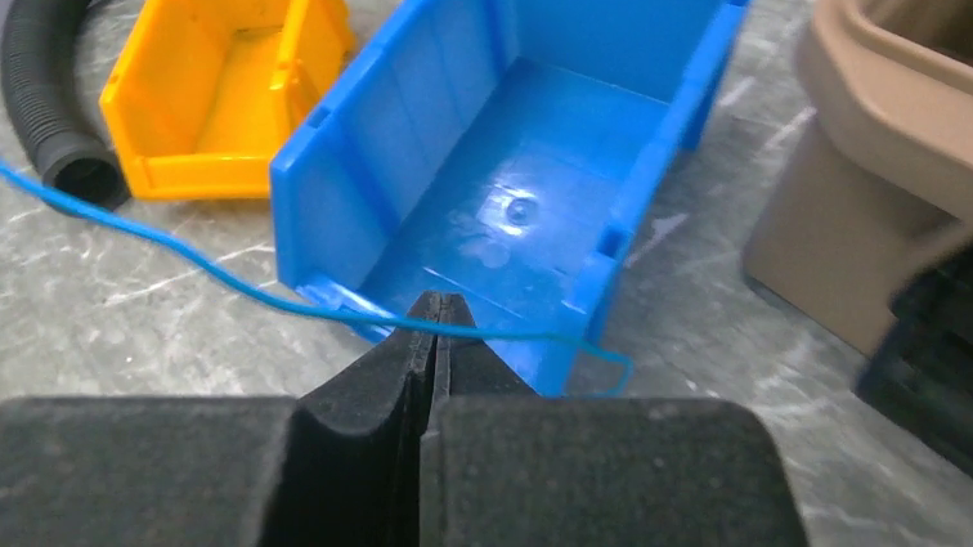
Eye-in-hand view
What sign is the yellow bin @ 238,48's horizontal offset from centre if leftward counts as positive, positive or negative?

positive

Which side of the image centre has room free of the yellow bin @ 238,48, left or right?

right

